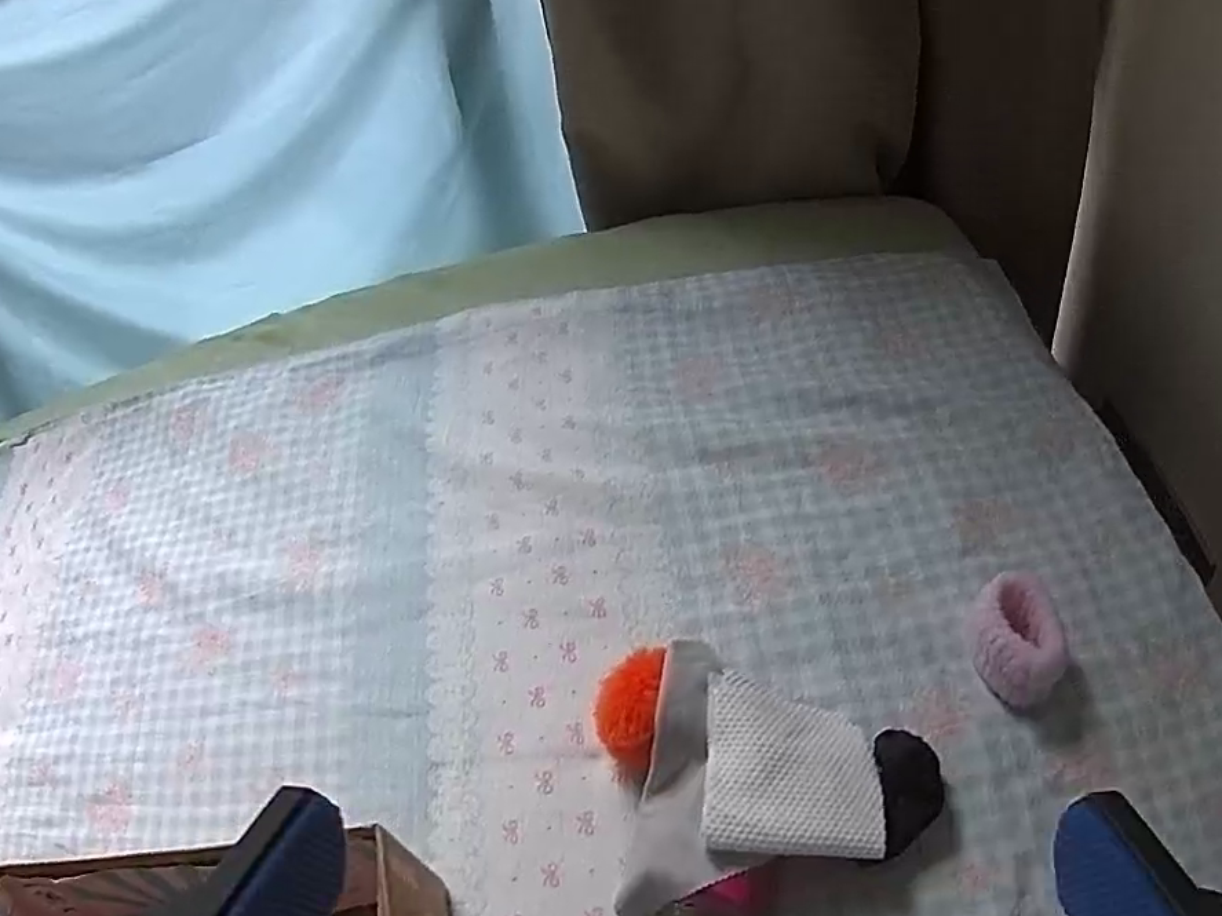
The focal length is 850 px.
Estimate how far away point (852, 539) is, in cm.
58.8
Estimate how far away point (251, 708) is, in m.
0.57
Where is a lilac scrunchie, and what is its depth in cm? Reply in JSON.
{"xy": [1024, 638], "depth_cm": 49.8}
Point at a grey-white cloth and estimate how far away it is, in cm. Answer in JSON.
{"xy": [762, 789], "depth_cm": 43.8}
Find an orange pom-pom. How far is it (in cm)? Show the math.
Pixel: (631, 700)
Edges: (616, 767), (634, 650)
Size in pixels = √((634 - 616)² + (767 - 650)²) = 118 px
Actual size ≈ 7.0 cm
Distance from the camera = focal length · actual size / size in pixels = 850 · 7.0 / 118 = 50.4 cm
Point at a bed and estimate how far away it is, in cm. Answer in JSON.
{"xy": [280, 583], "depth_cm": 63.2}
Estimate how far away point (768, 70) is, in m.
0.74
